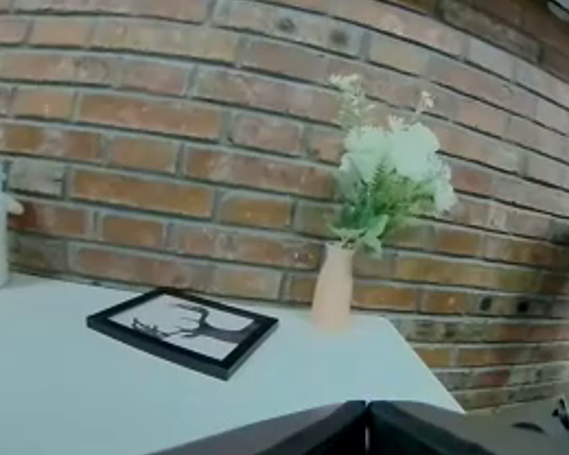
In this image, the spot at (311,248) is behind the spot at (88,416) by roughly 11.1 inches.
In this image, the depth of the spot at (454,16) is roughly 18.7 inches.
In the depth comparison of the spot at (414,327) and the spot at (73,71), the closer one is the spot at (73,71).
The spot at (217,259) sits 20.6 inches from the camera.
The range from the camera to the spot at (502,206) is 21.0 inches.
